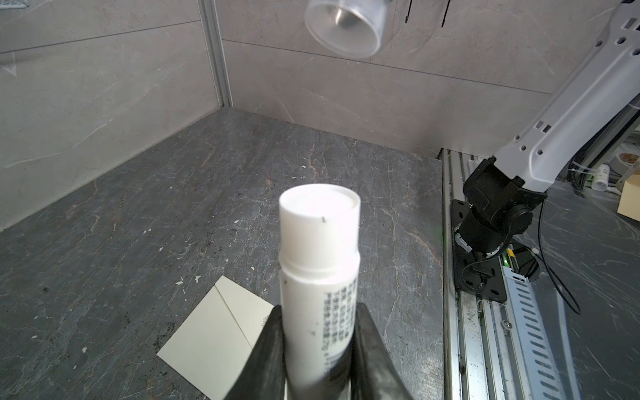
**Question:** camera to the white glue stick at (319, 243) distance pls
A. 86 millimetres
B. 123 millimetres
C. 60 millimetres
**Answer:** C

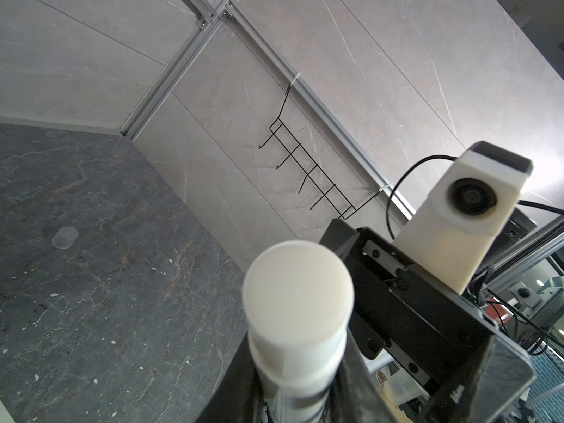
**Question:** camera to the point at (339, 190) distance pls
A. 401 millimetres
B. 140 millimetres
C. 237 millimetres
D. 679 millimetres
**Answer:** D

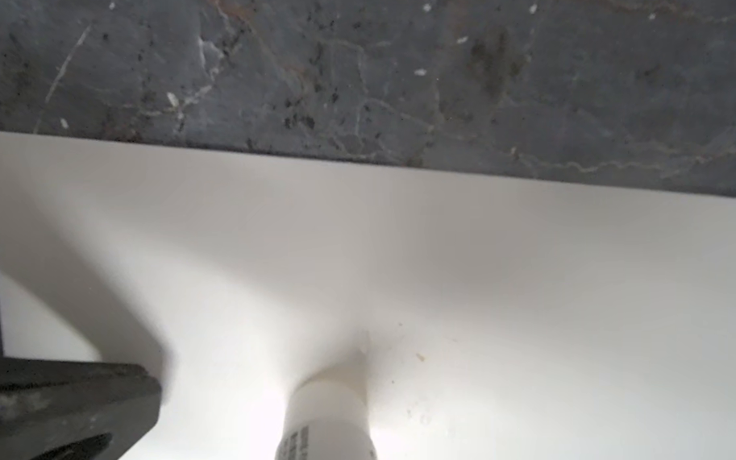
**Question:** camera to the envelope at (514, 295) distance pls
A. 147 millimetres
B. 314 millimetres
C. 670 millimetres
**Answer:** A

